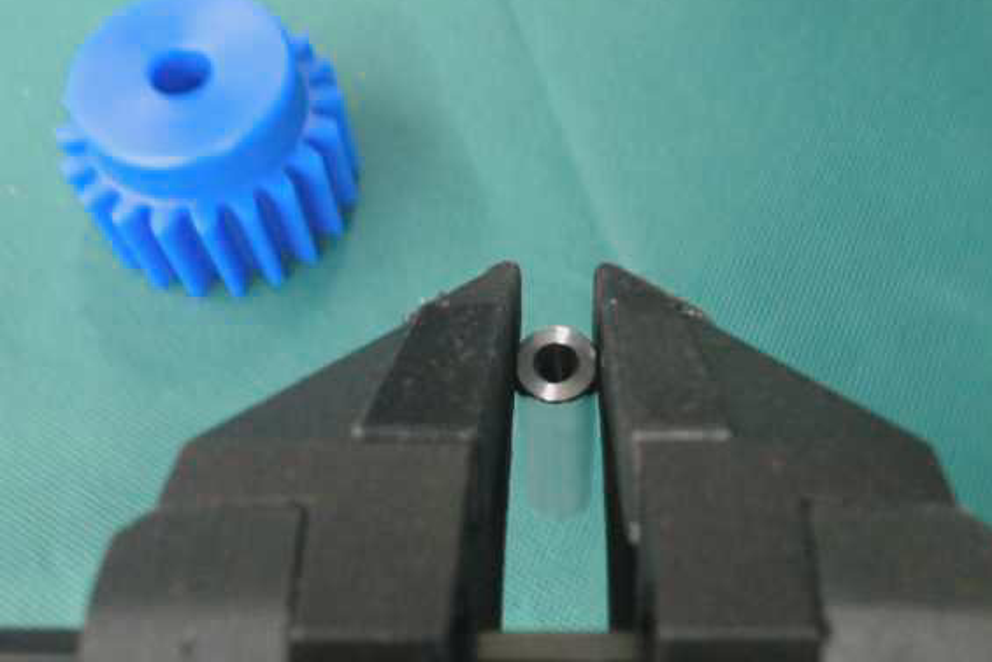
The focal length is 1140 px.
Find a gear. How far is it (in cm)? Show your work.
Pixel: (204, 139)
Endpoints: (124, 10), (289, 259)
Apparent size = √((289 - 124)² + (259 - 10)²) = 299 px
Actual size ≈ 6.8 cm
Depth = focal length × actual size / apparent size = 1140 × 6.8 / 299 = 25.9 cm
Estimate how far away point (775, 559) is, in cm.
8.0
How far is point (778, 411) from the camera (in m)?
0.101
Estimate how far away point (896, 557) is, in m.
0.080
